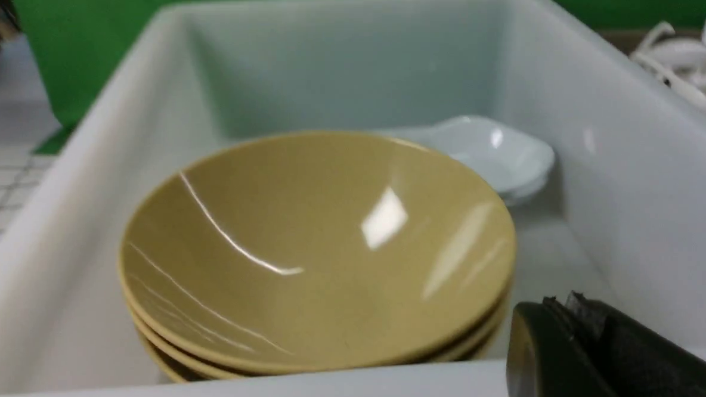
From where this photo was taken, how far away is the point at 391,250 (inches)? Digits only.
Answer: 15.1
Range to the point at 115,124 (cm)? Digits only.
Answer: 36.8
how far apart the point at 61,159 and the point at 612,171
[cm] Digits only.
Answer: 38.9
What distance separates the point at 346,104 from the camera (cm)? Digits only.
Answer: 63.3
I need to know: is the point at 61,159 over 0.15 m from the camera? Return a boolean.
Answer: True
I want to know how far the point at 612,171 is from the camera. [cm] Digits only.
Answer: 42.2
